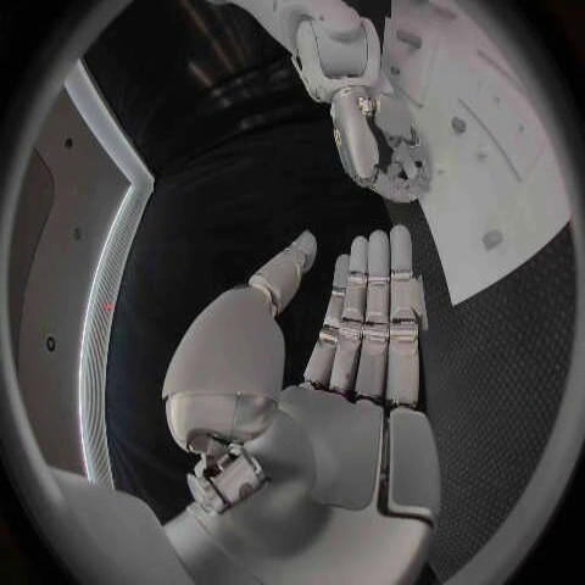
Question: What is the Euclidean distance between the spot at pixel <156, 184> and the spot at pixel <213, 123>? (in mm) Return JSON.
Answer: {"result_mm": 773}

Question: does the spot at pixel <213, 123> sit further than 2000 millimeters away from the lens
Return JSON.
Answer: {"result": false}

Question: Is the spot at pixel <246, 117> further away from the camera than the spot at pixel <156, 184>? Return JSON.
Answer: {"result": false}

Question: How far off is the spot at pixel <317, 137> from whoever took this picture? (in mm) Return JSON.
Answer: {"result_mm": 1006}

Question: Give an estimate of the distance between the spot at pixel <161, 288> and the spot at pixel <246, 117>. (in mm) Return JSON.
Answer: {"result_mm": 1183}

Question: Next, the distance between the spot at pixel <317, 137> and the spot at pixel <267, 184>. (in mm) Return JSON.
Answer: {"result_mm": 525}

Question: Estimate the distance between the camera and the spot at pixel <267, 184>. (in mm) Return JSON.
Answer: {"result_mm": 898}

